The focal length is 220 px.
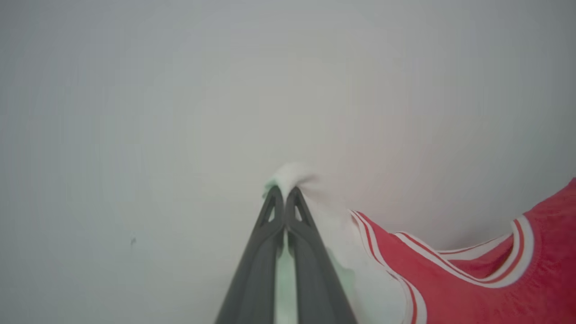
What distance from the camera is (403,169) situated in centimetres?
25.1

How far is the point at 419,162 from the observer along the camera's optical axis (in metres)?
0.254

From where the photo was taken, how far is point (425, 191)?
0.248 meters

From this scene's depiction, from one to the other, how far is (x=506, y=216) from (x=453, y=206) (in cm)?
8.7

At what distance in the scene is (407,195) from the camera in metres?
0.245

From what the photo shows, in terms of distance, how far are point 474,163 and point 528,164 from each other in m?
0.082

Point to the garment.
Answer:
(450,279)

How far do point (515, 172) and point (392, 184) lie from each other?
0.177m

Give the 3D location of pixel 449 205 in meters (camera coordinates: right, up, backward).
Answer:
(0.191, -0.059, -0.255)

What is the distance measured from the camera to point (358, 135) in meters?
0.289

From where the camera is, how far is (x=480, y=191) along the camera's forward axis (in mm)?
260

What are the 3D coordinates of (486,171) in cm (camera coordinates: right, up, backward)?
(24.5, -1.9, -26.2)

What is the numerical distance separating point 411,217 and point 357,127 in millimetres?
125

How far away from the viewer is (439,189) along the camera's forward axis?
0.825 feet

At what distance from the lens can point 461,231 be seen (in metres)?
0.264
